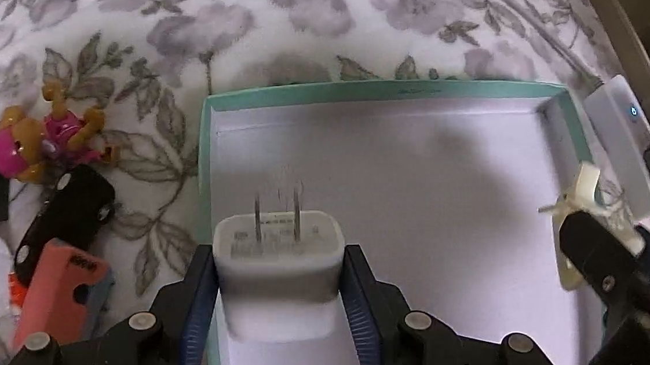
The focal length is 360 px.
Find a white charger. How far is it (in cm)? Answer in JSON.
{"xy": [278, 263], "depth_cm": 10.9}
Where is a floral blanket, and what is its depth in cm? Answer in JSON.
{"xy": [146, 18], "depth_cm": 22.9}
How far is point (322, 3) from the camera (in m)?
0.231
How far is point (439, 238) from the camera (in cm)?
17.5
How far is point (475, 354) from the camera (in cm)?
6.7
